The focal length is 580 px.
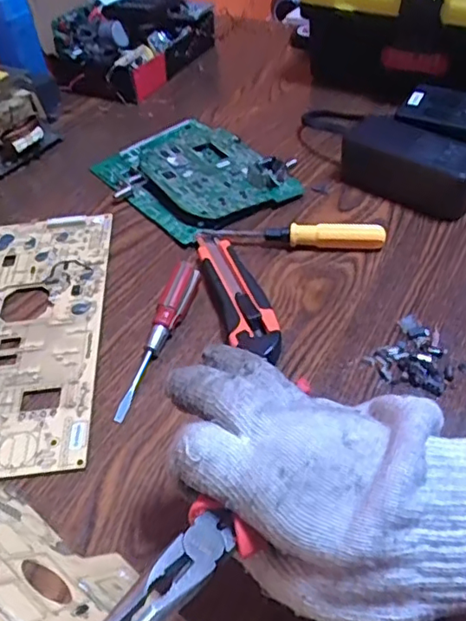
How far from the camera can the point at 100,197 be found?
606 millimetres

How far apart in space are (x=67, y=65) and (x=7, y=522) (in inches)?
25.76

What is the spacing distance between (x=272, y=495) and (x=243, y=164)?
0.441 metres

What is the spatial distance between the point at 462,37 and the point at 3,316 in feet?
1.701

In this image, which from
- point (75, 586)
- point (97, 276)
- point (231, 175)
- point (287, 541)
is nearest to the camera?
point (287, 541)

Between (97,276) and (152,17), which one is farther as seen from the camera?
(152,17)

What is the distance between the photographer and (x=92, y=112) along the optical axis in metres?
0.721

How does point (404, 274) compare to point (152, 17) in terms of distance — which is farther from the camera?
point (152, 17)

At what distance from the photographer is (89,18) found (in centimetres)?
75.3

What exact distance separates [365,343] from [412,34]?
368 mm

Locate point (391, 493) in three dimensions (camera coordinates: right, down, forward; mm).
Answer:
(54, 63, 201)

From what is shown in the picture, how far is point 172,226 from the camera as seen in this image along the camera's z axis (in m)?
0.555

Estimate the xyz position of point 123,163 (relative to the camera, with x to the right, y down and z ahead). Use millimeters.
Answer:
(-120, -161, 637)

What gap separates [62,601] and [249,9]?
6.300 ft

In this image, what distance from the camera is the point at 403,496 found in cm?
20.2

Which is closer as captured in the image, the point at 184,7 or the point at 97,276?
the point at 97,276

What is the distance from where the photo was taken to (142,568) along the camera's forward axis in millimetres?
342

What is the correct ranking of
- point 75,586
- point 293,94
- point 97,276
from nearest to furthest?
point 75,586 < point 97,276 < point 293,94

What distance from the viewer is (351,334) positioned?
17.70 inches

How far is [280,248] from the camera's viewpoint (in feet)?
1.713

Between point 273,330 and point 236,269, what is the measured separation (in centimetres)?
7.8

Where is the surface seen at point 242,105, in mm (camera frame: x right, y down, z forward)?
(13, -261, 737)

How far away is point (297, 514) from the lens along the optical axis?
21.3 centimetres
